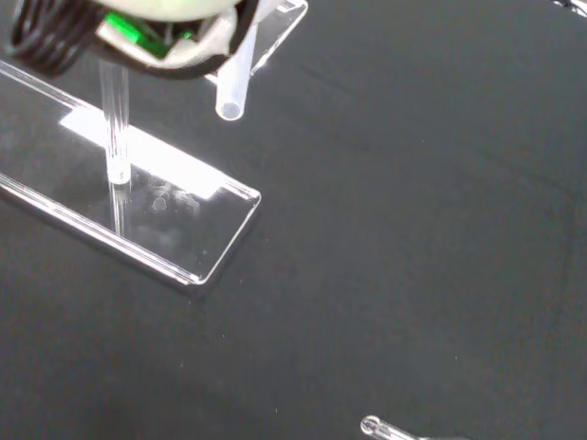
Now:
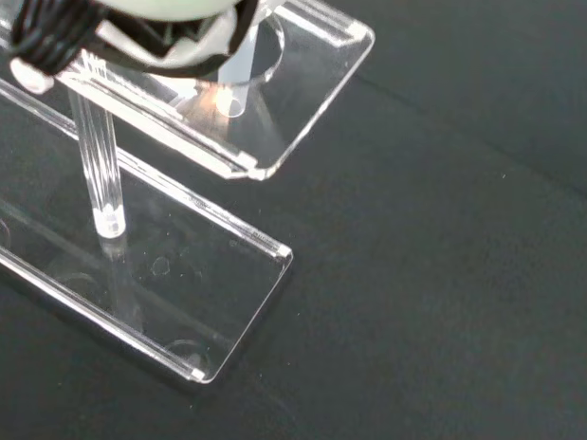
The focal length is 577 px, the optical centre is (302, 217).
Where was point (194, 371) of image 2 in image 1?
[191, 275]
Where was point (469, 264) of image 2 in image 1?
[397, 203]
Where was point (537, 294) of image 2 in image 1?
[448, 224]
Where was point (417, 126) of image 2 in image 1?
[355, 106]
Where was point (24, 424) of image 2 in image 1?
[64, 311]
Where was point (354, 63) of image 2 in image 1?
[296, 24]
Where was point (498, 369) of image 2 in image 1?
[419, 275]
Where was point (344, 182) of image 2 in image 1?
[299, 146]
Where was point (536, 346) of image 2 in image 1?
[447, 259]
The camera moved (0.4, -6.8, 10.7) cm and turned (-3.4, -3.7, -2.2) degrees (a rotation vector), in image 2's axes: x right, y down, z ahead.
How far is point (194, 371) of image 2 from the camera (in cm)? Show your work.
Match in image 1: (191, 275)
Lens distortion: small
Corrected for the turn = (191, 275) rotated by (3.4, 3.7, 2.2) degrees = (228, 237)
Parallax in y = 237 - 371 = -134 px
Pixels from centre = 237 - 217 = 20 px
Depth = (focal length * move down - pixels from centre * move ahead) / parallax = (577 * (-6.8) - 20 * 10.7) / (-134) = (-3923.6 - 214) / (-134) = -4137.6 / (-134) = 30.9 cm
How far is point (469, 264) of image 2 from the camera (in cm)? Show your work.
Match in image 1: (397, 203)
Lens distortion: small
Corrected for the turn = (397, 203) rotated by (3.4, 3.7, 2.2) degrees = (437, 173)
Parallax in y = 173 - 264 = -91 px
Pixels from centre = 173 - 217 = -44 px
Depth = (focal length * move down - pixels from centre * move ahead) / parallax = (577 * (-6.8) - (-44) * 10.7) / (-91) = (-3923.6 - (-470.8)) / (-91) = -3452.8 / (-91) = 37.9 cm
